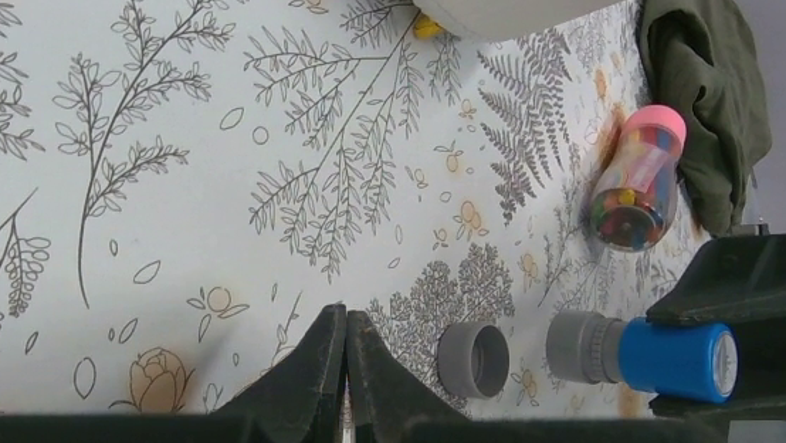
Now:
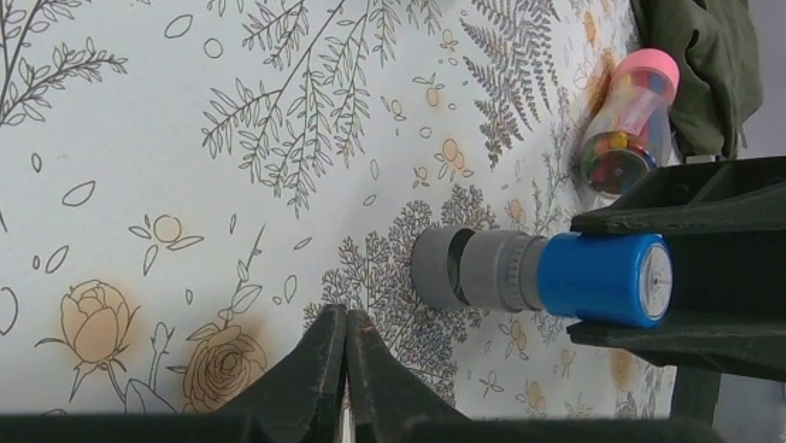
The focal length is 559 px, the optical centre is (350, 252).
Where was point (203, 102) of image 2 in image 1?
[251, 184]
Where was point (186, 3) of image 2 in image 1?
[238, 97]
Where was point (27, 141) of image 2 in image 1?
[107, 229]
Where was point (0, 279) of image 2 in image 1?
[82, 350]
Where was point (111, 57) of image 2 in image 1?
[175, 150]
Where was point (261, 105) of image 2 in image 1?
[300, 183]
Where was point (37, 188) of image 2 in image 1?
[114, 269]
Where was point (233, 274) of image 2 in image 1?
[273, 337]
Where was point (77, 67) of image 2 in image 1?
[148, 162]
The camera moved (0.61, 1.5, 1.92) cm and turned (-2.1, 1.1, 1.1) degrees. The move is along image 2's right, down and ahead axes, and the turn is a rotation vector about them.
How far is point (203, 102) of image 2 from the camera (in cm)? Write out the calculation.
In image 1: (251, 184)
Lens distortion: small
Corrected for the turn = (251, 184) rotated by (2.1, -1.1, -1.1) degrees = (238, 165)
Parallax in y = 165 - 102 = 63 px
Pixels from centre = 165 - 252 = -87 px
Depth = (focal length × move down - pixels from centre × move ahead) / parallax = (559 × 1.5 - (-87) × 1.92) / 63 = (838.5 - (-167.04)) / 63 = 1005.54 / 63 = 16.0 cm
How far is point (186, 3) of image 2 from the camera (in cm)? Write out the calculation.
In image 1: (238, 97)
Lens distortion: small
Corrected for the turn = (238, 97) rotated by (2.1, -1.1, -1.1) degrees = (222, 76)
Parallax in y = 76 - 3 = 73 px
Pixels from centre = 76 - 252 = -176 px
Depth = (focal length × move down - pixels from centre × move ahead) / parallax = (559 × 1.5 - (-176) × 1.92) / 73 = (838.5 - (-337.92)) / 73 = 1176.42 / 73 = 16.1 cm
